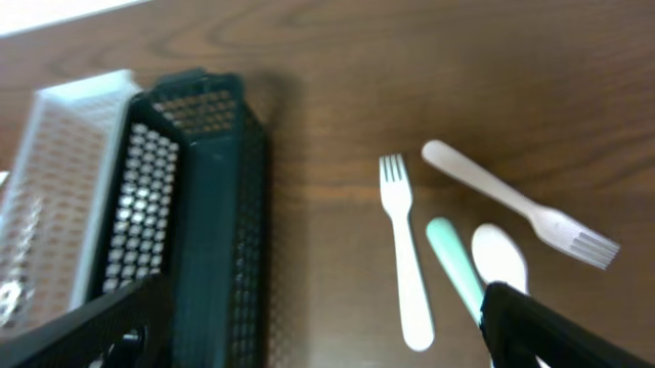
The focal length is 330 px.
Along the tool's pointing axis, how far past the tip is the white fork located at (563, 233)?
Options: 8.3 inches | 5.7 inches
Answer: 5.7 inches
Would a move to the left bring the gripper in line with the white fork located at (563, 233)?
Options: Yes | No
Answer: No
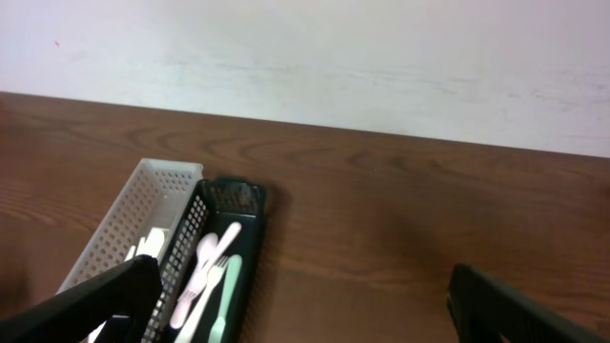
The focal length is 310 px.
Along the tool's pointing axis, how far past the tip is the mint green fork located at (233, 267)?
Options: 3.0 inches | 26.4 inches | 12.8 inches | 6.2 inches
Answer: 12.8 inches
Would a move to the left bring the gripper in line with the mint green fork located at (233, 267)?
Options: No | Yes
Answer: Yes
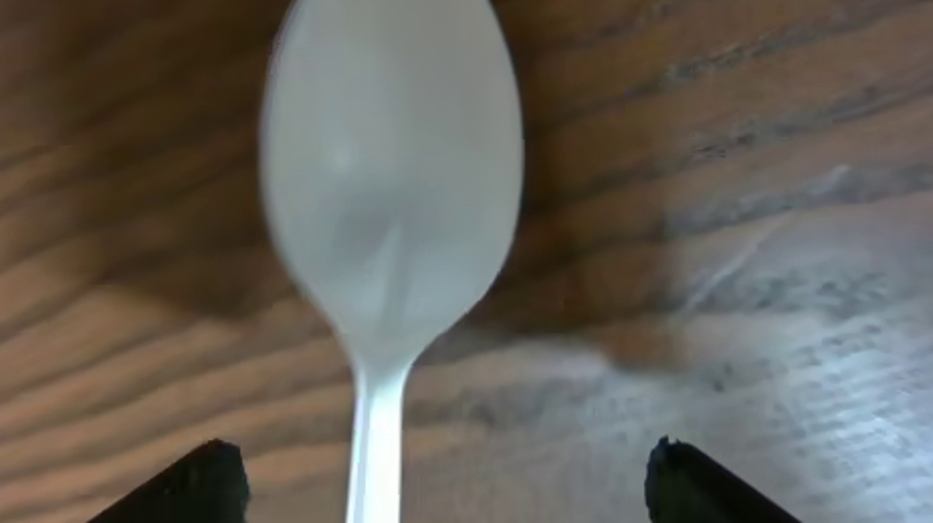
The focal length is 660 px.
Along the tool's pointing axis, how far past the tip is the white spoon located at (390, 140)?
Options: 1.3 inches | 0.8 inches
Answer: 0.8 inches
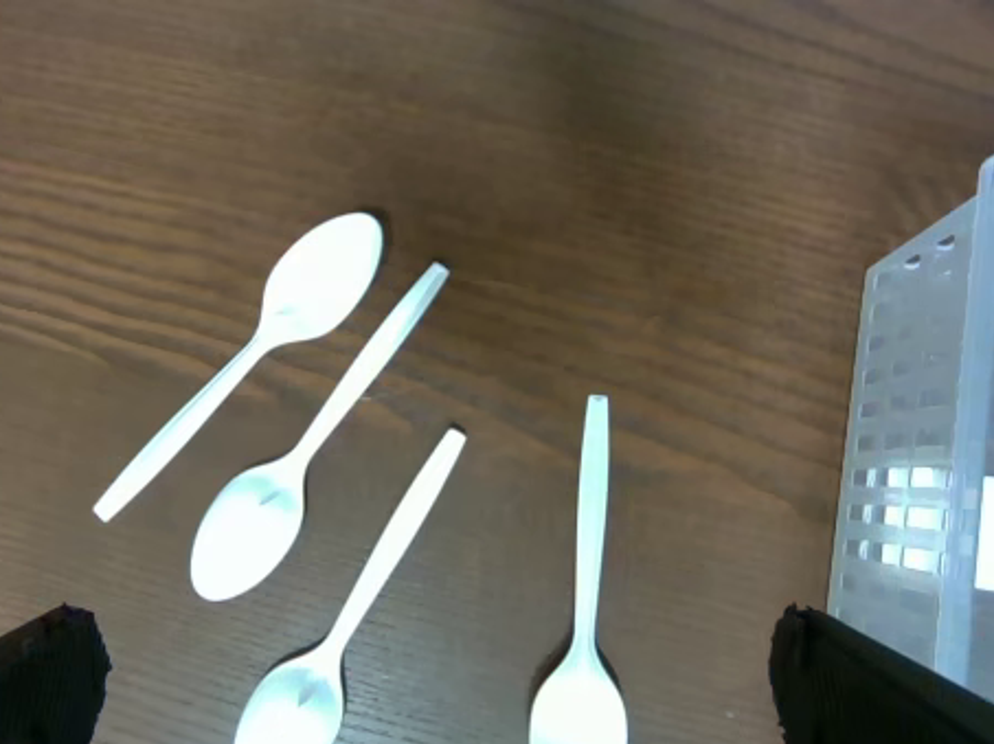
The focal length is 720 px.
Along the tool's pointing axis, how far past the tip is the white spoon located at (251, 525)?
Options: 6.7 inches | 4.1 inches
Answer: 6.7 inches
